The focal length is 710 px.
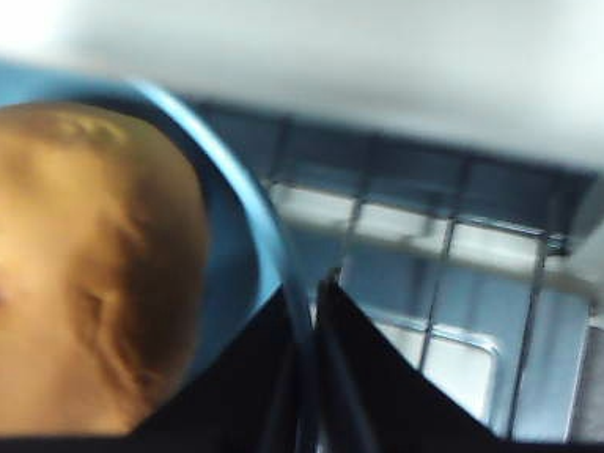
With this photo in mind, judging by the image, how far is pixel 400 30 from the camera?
4.4cm

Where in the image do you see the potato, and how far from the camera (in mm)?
[13, 277], 107 mm

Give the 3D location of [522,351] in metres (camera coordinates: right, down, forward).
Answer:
(0.066, 0.037, 0.214)

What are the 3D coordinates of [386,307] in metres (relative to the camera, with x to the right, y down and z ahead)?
(0.026, 0.025, 0.220)

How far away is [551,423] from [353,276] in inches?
2.80

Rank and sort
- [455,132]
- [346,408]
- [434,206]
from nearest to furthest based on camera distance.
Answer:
[455,132] < [346,408] < [434,206]

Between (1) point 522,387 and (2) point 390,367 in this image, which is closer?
(2) point 390,367

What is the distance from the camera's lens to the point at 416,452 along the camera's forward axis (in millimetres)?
63

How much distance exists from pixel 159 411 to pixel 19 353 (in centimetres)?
3.1

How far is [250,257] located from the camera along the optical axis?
0.476 ft

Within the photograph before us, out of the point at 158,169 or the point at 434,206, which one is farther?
the point at 434,206

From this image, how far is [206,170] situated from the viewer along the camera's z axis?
0.448ft

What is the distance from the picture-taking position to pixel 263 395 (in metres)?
0.091

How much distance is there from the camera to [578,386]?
0.228 meters

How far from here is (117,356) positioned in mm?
109

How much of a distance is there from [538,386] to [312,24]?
0.192 meters

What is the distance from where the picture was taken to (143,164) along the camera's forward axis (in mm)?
116

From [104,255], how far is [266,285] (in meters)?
0.044
